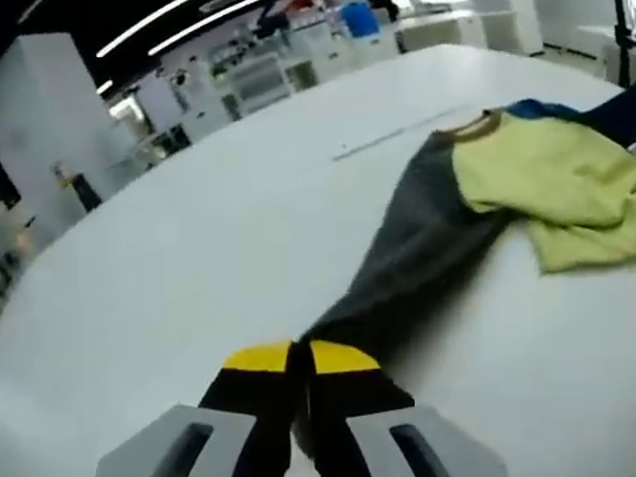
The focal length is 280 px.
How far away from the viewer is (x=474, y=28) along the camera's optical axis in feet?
6.576

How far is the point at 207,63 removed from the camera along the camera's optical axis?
4866 millimetres

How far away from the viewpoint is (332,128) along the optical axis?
54.1 cm

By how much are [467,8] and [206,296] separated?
17.198 ft

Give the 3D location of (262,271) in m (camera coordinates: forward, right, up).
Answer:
(0.308, -0.062, -0.036)

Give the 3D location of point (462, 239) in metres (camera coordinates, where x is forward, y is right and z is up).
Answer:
(0.225, 0.126, -0.002)

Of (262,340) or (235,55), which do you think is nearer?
(262,340)

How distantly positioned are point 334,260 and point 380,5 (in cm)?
466.3

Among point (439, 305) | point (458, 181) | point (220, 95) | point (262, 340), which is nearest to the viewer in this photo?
point (439, 305)

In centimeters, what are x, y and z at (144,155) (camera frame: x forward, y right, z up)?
(221.4, -162.0, 76.8)

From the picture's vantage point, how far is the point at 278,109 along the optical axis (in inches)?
32.31

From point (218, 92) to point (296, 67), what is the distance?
27.21 inches

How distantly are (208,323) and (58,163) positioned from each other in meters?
2.629

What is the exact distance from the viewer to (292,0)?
443.2 centimetres

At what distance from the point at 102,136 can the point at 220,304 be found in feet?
9.260

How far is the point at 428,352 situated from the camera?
18.2 cm

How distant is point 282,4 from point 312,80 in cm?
443.5

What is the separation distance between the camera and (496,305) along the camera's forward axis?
0.184 meters

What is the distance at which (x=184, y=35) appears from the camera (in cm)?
435.7

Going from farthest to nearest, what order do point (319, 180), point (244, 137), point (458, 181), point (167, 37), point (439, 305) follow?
point (167, 37), point (244, 137), point (319, 180), point (458, 181), point (439, 305)

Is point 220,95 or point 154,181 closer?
point 154,181

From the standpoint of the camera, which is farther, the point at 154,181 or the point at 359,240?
the point at 154,181

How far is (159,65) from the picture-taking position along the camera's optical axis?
4400 millimetres
